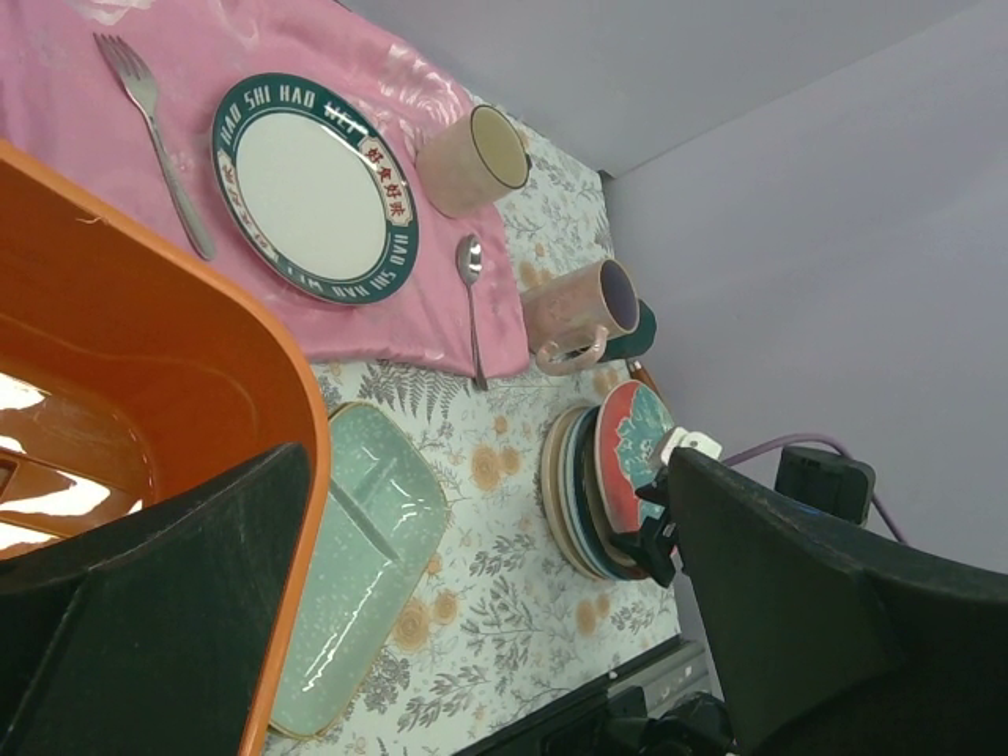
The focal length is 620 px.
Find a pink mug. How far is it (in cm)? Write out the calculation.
Pixel: (586, 307)
Edge pixels: (527, 340), (637, 296)
Size in pixels = sqrt((637 - 527)**2 + (340 - 296)**2) = 118 px
True size ~ 13.5 cm
Distance = focal length * true size / size in pixels = 620 * 13.5 / 118 = 70.9 cm
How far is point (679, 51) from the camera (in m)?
0.768
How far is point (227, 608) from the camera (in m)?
0.106
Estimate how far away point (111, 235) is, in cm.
23.2
